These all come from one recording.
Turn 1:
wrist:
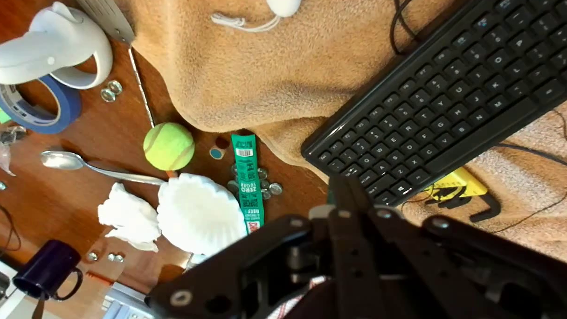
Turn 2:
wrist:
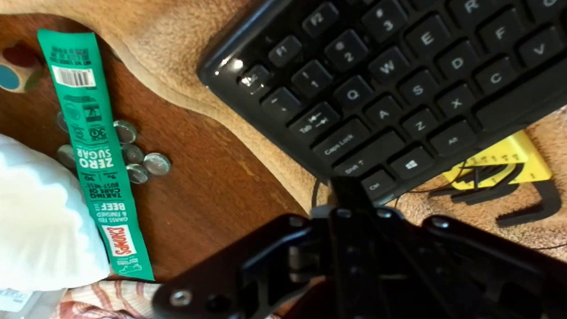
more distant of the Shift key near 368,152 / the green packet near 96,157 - The green packet
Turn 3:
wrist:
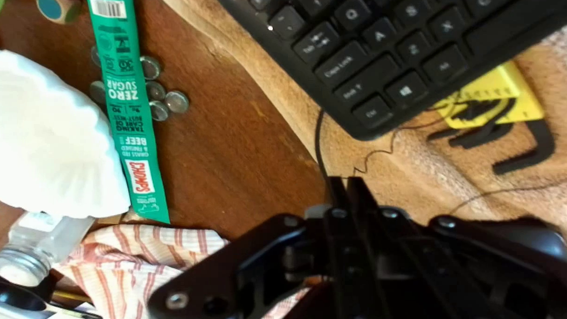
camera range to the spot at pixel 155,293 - 0.087 metres
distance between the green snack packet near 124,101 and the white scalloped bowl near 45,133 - 0.111 metres
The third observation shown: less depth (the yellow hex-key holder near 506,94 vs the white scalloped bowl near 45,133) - The yellow hex-key holder
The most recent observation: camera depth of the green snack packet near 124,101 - 0.266 metres
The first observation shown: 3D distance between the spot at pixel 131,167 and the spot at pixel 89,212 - 0.189 metres
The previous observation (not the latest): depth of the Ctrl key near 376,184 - 0.197 metres
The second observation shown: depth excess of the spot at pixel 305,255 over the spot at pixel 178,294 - 0.036 metres
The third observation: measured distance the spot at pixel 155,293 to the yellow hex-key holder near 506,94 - 0.226 metres
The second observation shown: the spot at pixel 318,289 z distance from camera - 0.092 metres
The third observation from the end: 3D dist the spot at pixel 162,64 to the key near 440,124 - 0.316 metres
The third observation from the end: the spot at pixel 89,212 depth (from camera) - 0.642 metres
